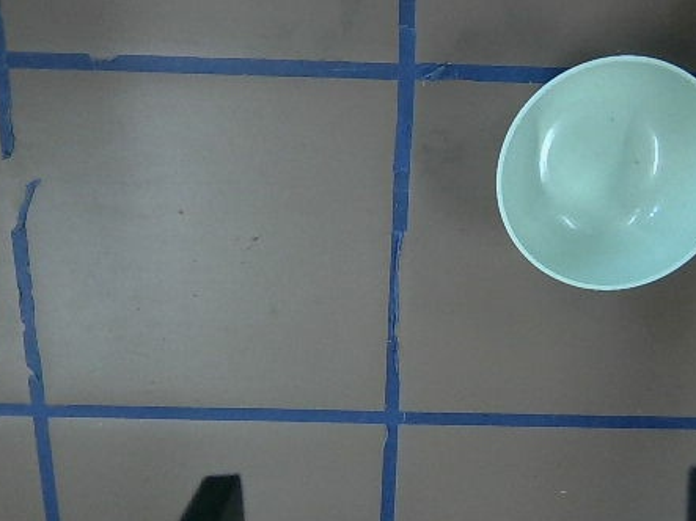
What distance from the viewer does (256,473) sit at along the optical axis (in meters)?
0.54

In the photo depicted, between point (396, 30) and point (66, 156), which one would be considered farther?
point (66, 156)

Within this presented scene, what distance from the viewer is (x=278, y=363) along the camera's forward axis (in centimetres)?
51.3

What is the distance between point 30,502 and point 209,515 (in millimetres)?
496

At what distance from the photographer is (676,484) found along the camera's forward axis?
1.732ft

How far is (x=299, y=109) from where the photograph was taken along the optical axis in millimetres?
453

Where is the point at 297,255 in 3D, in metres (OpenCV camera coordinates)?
(-0.033, -0.004, 0.485)

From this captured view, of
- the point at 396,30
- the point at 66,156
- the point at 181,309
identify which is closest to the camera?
the point at 396,30

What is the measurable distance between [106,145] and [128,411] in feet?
0.62

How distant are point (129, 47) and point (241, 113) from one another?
76 millimetres

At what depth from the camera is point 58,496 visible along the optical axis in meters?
0.56

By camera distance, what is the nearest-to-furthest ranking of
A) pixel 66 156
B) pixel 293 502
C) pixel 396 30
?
pixel 396 30 < pixel 66 156 < pixel 293 502

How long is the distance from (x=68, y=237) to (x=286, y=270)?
142 millimetres

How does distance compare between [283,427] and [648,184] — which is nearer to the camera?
[648,184]

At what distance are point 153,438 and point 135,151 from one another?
0.680ft

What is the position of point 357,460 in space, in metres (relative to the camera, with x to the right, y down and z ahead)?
(0.007, 0.144, 0.536)

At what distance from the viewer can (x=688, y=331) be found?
0.49m

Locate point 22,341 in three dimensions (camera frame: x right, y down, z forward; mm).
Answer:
(-220, 54, 518)

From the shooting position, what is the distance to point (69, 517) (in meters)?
0.57

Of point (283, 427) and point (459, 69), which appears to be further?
point (283, 427)

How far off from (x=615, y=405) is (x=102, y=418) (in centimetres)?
36.1

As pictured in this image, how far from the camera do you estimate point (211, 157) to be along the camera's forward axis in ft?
1.53

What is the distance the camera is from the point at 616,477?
0.53 metres
